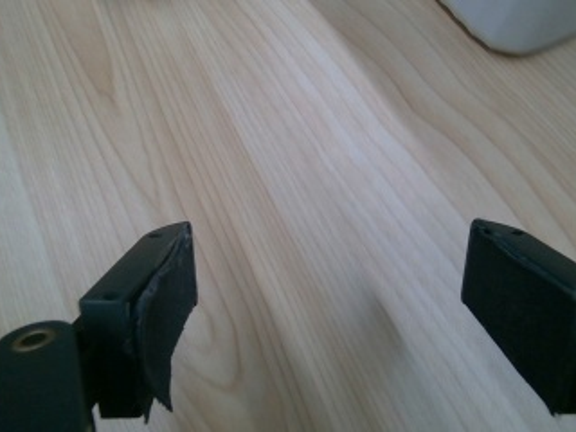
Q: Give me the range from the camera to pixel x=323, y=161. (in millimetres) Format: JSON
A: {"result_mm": 149}
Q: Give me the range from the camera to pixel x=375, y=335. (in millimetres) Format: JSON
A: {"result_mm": 126}
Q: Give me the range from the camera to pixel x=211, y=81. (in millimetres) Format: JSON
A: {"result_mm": 161}
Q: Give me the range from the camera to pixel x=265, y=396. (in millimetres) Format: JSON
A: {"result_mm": 120}
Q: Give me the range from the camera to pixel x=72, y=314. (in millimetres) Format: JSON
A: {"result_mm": 125}
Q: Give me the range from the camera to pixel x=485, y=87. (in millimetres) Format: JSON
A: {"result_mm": 165}
